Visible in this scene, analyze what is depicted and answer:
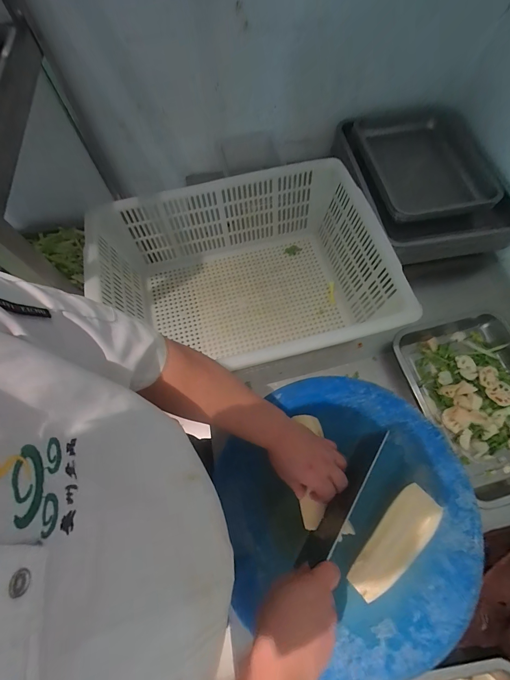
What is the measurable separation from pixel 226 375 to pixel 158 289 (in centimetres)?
44.1

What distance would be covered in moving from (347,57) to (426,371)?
2.381ft

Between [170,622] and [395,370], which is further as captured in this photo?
[395,370]

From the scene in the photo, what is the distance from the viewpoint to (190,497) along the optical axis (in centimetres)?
26.0

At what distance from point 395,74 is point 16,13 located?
0.805m

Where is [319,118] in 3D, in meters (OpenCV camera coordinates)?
(0.177, -0.604, 0.799)

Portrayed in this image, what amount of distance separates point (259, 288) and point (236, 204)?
0.202 meters

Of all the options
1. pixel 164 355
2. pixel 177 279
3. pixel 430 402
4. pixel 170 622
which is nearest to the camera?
pixel 170 622

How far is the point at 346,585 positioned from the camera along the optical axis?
1.412 ft

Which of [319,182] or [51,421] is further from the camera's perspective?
[319,182]

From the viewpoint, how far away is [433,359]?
0.636 metres

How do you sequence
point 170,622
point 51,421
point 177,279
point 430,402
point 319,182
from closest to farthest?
point 51,421
point 170,622
point 430,402
point 319,182
point 177,279

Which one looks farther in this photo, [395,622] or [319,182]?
[319,182]

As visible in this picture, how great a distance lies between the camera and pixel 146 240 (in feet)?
2.263

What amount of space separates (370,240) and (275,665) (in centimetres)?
62.2

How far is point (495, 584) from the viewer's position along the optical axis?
0.467 m

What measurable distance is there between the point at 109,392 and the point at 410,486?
0.453 m

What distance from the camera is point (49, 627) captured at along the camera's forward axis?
5.64 inches

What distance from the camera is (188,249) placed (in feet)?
2.428

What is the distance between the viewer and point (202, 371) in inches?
14.00

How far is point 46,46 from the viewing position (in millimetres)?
557

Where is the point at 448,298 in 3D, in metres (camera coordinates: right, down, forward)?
(0.513, -0.109, 0.777)

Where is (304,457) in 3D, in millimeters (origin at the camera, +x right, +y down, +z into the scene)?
(68, 163, 409)
